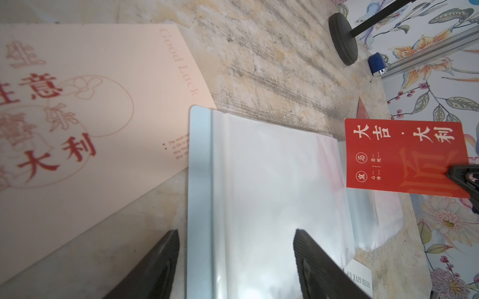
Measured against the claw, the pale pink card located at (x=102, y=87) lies left.
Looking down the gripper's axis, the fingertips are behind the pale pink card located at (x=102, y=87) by 3.2 cm.
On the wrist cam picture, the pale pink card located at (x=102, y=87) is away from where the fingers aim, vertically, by 7.3 cm up.
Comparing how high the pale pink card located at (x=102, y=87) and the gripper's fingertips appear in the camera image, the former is higher.
